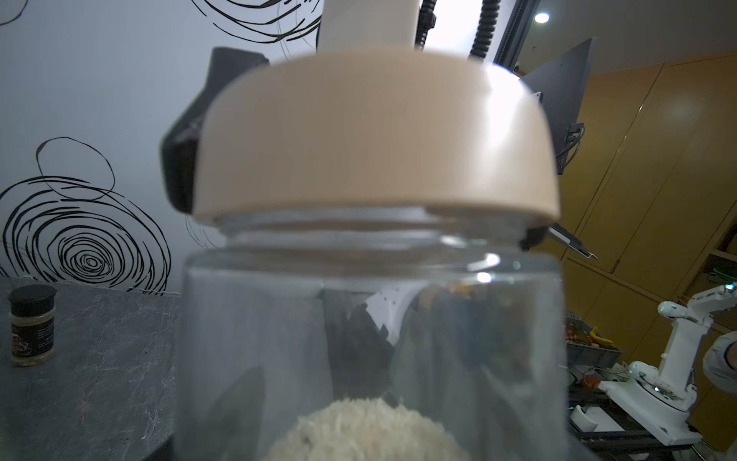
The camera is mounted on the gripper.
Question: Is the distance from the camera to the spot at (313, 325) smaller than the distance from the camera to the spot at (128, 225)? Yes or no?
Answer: yes

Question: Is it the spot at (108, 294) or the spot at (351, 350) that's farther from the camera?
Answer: spot at (108, 294)

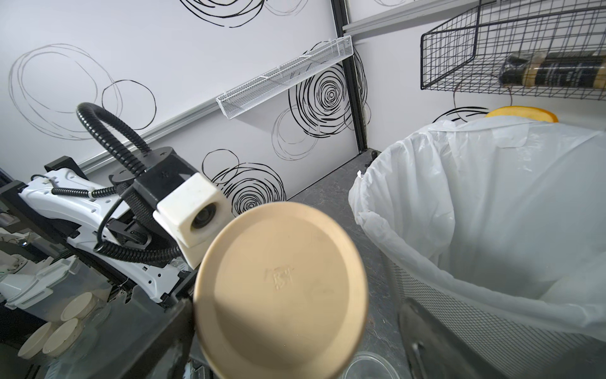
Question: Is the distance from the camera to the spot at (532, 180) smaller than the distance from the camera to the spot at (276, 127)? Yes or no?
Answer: yes

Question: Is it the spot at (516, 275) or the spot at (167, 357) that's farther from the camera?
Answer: spot at (516, 275)

